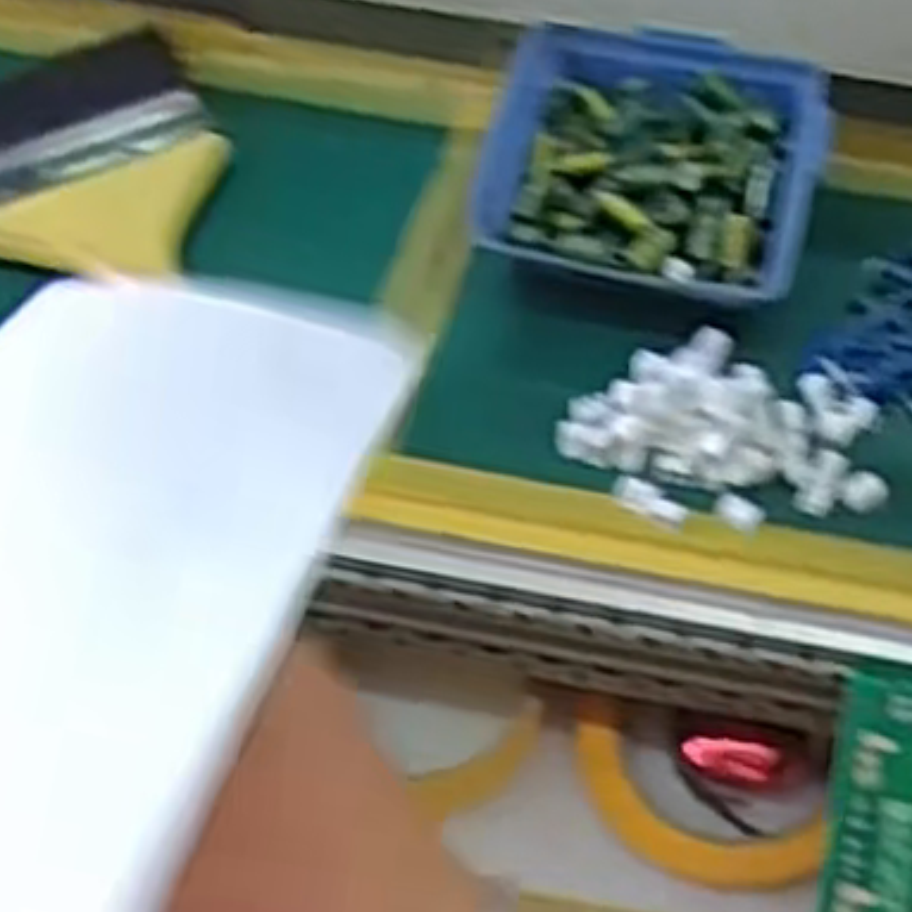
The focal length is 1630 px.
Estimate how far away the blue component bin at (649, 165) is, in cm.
53.6
